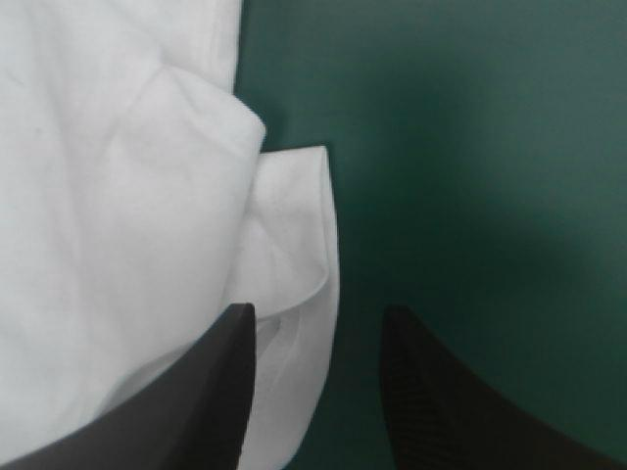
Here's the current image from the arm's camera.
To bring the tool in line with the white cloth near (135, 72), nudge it left.
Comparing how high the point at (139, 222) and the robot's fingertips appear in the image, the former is higher.
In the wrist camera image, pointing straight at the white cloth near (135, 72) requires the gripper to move up.
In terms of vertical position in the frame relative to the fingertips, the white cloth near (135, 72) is further up.
